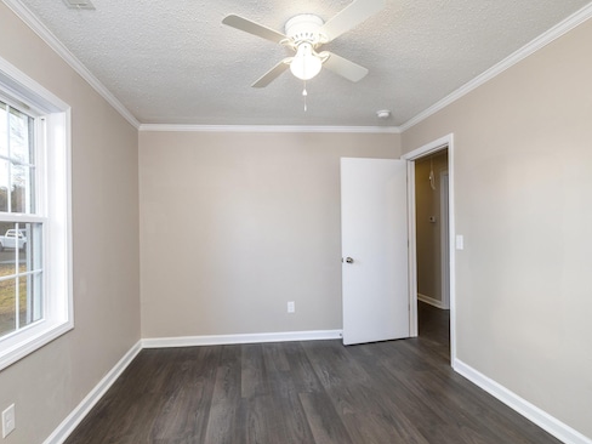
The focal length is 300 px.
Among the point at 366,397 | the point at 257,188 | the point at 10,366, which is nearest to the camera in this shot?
the point at 10,366

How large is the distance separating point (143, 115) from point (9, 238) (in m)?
1.85

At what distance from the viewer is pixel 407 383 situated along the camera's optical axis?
8.03ft

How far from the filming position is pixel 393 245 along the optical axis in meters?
3.41

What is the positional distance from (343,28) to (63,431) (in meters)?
2.74

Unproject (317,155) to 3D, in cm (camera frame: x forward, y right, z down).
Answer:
(347, 22, -76)

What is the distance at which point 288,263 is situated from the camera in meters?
3.38

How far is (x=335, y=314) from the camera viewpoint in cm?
346

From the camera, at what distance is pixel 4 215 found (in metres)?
1.39

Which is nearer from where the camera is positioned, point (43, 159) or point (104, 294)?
point (43, 159)

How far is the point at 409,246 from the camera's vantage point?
3536 mm

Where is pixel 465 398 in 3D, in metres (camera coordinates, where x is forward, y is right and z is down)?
(2.27, 1.24, 1.30)

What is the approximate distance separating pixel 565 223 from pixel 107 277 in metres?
3.19

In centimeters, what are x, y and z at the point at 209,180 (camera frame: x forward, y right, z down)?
(325, -97, -46)

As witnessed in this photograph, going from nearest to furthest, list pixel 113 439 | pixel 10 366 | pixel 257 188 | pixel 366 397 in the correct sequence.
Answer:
pixel 10 366 < pixel 113 439 < pixel 366 397 < pixel 257 188

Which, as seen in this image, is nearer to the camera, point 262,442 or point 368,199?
point 262,442

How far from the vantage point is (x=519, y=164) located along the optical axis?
216cm

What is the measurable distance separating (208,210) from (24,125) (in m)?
1.76

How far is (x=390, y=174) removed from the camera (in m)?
3.43

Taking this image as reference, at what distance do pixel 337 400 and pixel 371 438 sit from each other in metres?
0.41

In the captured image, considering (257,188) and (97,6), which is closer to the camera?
(97,6)

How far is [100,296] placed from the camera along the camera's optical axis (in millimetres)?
2213

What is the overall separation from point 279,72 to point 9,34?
1359 mm
